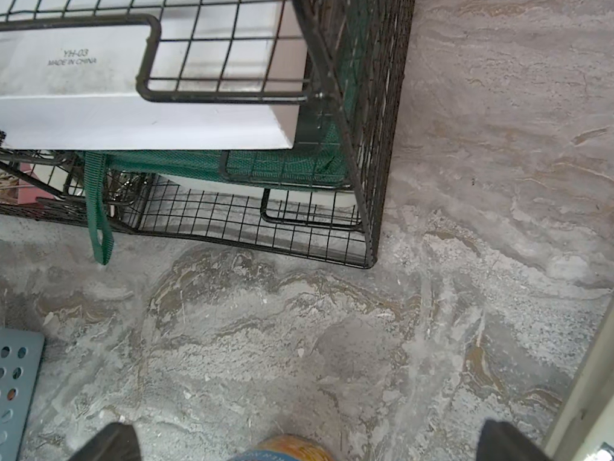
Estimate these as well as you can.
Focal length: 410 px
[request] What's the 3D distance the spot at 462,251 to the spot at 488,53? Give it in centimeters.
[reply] 15.7 cm.
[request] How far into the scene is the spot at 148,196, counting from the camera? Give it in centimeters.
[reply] 37.9 cm.
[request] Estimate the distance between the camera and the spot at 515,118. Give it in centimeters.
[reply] 30.3 cm.
